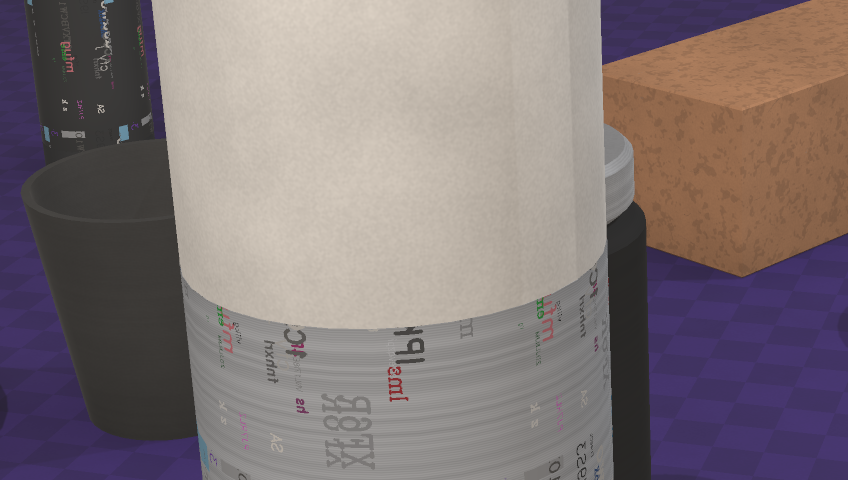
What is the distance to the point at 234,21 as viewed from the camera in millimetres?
367

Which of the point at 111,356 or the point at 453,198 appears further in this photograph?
the point at 111,356

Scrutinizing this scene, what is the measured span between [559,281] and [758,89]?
1.377 ft

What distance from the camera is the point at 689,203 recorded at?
80.8 cm

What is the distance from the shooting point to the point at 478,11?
36.3cm

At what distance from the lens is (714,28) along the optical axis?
3.741 ft

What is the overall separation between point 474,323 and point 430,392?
0.016m

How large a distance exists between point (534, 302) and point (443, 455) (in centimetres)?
3.4

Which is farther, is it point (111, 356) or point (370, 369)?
point (111, 356)

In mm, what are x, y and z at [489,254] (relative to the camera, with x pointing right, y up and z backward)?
(12, -3, -380)

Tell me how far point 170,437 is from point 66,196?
94 mm

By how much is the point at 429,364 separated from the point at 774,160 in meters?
0.434

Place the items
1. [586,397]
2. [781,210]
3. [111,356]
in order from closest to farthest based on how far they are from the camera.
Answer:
[586,397]
[111,356]
[781,210]

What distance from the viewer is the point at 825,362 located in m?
0.721

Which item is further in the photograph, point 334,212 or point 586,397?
point 586,397

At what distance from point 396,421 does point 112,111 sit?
58.1 centimetres

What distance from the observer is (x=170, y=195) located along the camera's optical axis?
0.732 meters

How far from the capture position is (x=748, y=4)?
1184 millimetres

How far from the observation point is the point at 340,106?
365 mm

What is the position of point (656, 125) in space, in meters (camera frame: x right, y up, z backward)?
(0.092, 0.046, -0.811)

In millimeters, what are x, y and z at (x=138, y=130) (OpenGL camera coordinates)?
(-134, 51, -955)

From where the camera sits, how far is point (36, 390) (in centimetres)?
73.7

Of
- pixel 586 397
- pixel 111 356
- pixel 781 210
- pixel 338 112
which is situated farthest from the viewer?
pixel 781 210
